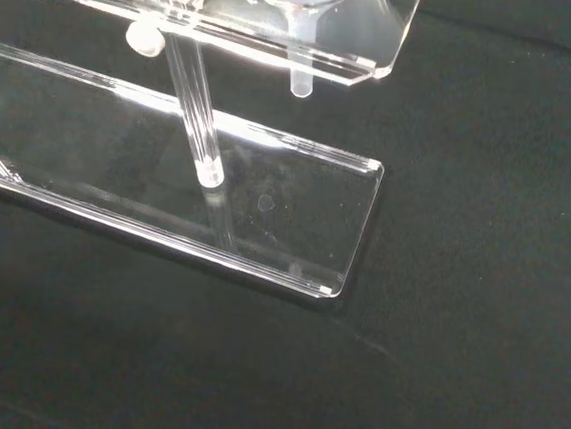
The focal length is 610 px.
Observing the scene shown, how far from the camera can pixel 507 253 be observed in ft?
1.200

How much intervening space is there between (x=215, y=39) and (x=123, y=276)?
19.1cm

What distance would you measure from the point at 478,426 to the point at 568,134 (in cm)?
20.4

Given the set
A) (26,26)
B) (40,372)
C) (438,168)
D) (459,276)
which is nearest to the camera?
(40,372)

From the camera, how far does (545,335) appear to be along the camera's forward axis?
13.49 inches

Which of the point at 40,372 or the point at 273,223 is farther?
the point at 273,223

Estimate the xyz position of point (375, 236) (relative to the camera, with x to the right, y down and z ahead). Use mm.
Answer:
(55, 13, 371)

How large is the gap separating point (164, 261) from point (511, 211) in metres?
0.214

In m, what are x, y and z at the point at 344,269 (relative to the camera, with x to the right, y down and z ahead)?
(0.035, 0.032, 0.359)

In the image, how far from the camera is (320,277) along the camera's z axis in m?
0.357

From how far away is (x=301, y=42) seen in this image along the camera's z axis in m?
0.199

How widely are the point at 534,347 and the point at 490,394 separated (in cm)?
3.8

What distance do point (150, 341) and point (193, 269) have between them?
0.047 m

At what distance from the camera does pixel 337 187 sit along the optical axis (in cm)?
38.5

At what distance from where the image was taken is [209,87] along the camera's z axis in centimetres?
42.4

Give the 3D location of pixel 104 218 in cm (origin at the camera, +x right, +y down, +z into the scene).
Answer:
(-11.0, 0.2, 37.5)

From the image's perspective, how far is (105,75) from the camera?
1.401 feet

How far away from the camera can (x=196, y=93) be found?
0.306 m

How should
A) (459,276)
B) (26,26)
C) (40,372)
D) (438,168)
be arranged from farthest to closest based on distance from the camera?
(26,26) → (438,168) → (459,276) → (40,372)

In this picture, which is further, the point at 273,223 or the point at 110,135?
the point at 110,135

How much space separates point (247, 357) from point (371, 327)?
0.071 meters

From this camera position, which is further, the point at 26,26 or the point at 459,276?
the point at 26,26

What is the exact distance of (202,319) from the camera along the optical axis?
34.7 centimetres
